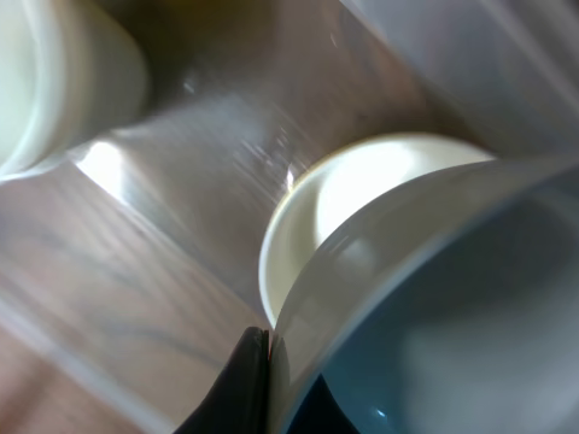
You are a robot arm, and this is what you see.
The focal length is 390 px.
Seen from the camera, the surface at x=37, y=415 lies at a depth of 27 centimetres.
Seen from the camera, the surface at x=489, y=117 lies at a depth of 21 centimetres.
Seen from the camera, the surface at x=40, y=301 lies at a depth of 24 centimetres.
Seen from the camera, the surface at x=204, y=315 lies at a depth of 24 centimetres.
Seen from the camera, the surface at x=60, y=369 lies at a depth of 26 centimetres.
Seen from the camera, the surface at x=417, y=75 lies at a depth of 20 centimetres.
